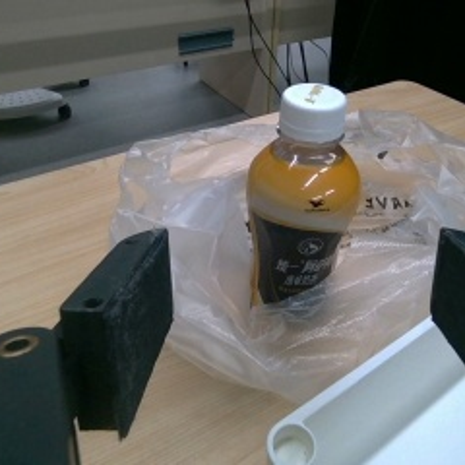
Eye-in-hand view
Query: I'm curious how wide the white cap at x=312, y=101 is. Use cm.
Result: 2.8cm
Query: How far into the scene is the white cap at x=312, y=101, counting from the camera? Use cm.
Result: 18.4cm
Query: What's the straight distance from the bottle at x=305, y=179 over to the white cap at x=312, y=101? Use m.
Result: 0.034m
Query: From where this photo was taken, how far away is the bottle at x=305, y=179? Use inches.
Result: 7.6in
